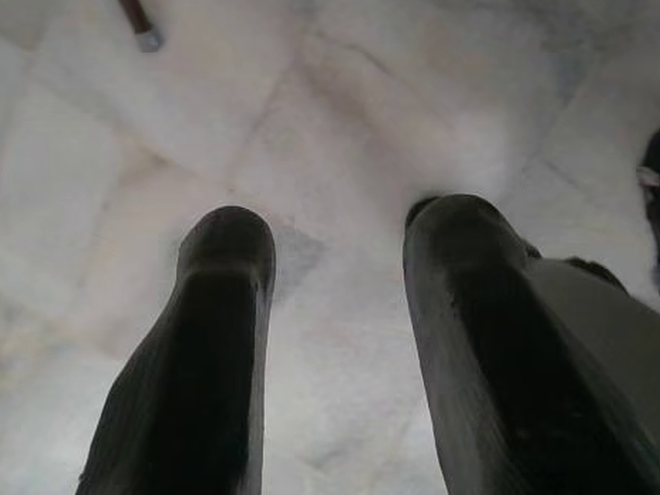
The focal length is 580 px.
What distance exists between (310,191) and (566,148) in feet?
0.872

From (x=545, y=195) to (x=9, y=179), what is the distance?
58.8 centimetres

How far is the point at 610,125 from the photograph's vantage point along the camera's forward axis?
0.594 m

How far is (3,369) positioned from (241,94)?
43.0 centimetres

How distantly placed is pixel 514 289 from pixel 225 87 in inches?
22.95

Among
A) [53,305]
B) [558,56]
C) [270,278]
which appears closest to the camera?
[270,278]

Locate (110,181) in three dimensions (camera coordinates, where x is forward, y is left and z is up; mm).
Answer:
(627, 244, 74)

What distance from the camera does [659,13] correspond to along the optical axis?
1.876 ft

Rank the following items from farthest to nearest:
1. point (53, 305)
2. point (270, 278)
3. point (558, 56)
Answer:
point (53, 305) > point (558, 56) > point (270, 278)

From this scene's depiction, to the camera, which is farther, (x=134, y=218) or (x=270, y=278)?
(x=134, y=218)

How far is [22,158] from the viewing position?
633mm

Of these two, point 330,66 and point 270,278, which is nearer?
point 270,278

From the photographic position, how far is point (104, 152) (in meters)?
0.623

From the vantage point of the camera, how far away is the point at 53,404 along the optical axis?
67.9 cm

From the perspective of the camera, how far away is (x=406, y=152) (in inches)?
23.80

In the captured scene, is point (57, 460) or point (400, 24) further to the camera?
point (57, 460)

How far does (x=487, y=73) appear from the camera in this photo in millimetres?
589

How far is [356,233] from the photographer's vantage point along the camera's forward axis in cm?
62.1

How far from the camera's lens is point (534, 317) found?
6.8cm

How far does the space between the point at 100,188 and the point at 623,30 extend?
0.570 meters

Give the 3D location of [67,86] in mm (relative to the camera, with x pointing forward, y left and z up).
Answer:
(623, 294, 181)

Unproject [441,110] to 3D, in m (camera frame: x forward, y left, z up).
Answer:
(0.597, -0.114, 0.142)

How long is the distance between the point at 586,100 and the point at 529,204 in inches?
4.65
